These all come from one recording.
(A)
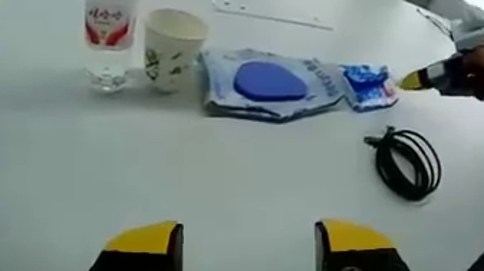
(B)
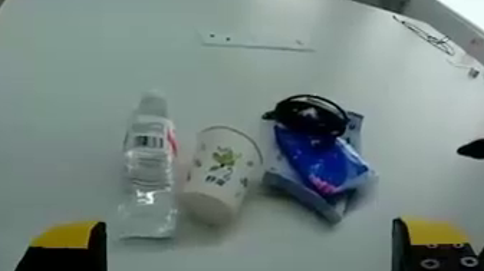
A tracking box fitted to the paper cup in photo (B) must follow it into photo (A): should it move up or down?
up
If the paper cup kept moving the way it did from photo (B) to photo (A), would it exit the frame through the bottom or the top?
the top
